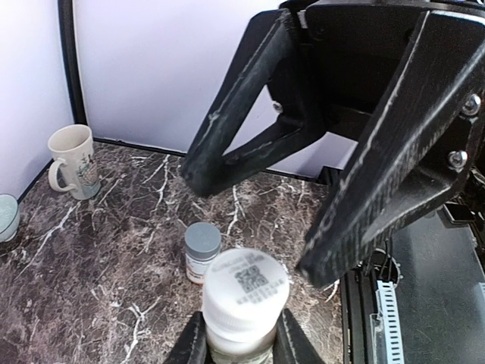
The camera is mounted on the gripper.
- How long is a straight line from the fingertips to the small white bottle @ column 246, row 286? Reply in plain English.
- The separation between the fingertips and the small white bottle @ column 246, row 286 measures 3.2 centimeters.
